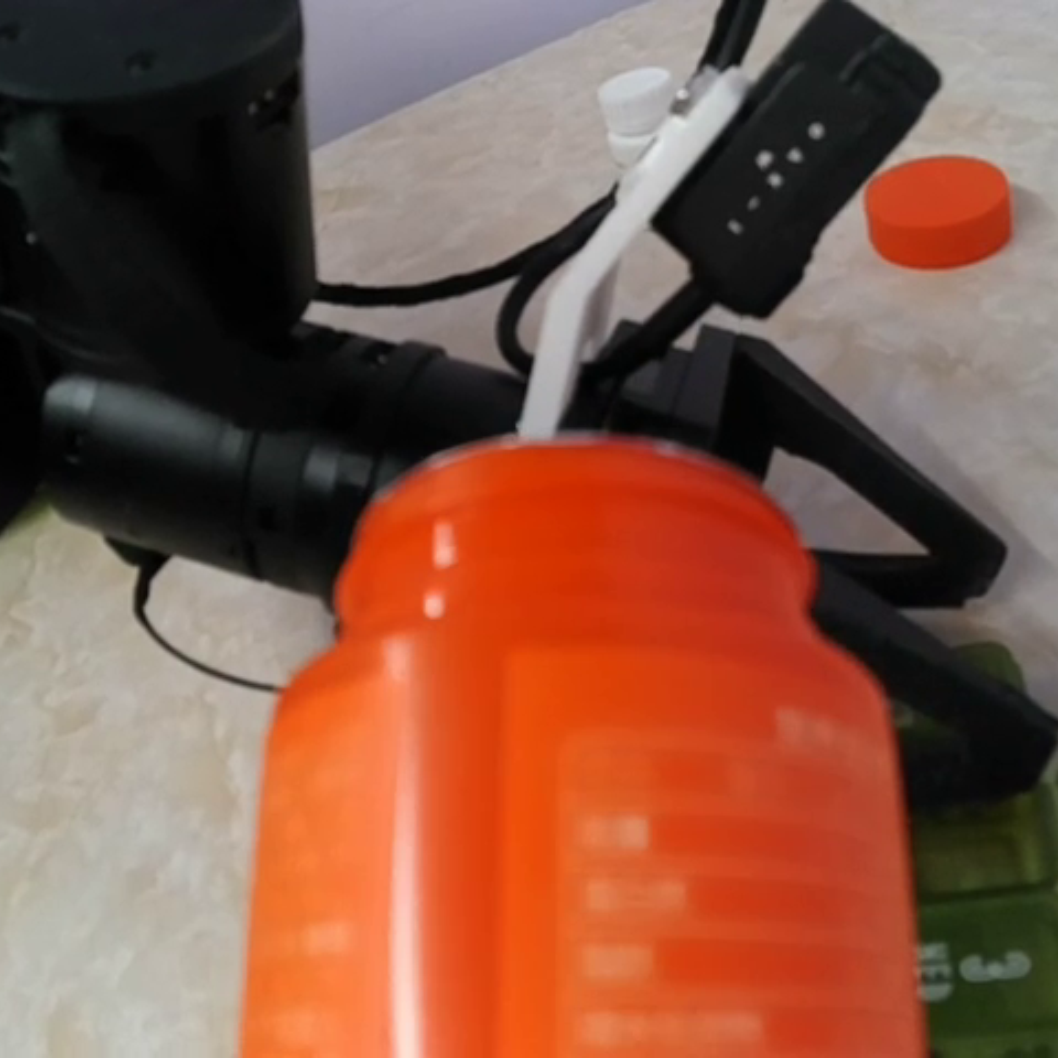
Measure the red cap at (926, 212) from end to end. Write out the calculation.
True span ≈ 5.0 cm
Edges: (867, 212), (1012, 212)
Span in pixels = 1012 - 867 = 145 px
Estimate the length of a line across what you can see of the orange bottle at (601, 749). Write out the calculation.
True span ≈ 4.9 cm
Edges: (270, 749), (893, 749)
Span in pixels = 893 - 270 = 623 px
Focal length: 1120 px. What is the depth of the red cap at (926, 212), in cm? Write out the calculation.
Depth = focal length · true span / span in pixels = 1120 · 5.0 / 145 = 38.6 cm
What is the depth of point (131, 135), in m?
0.16
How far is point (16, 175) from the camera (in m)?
0.16
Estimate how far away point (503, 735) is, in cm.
7.1
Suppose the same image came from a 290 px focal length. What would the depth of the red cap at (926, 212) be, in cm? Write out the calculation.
Depth = focal length · true span / span in pixels = 290 · 5.0 / 145 = 10.0 cm
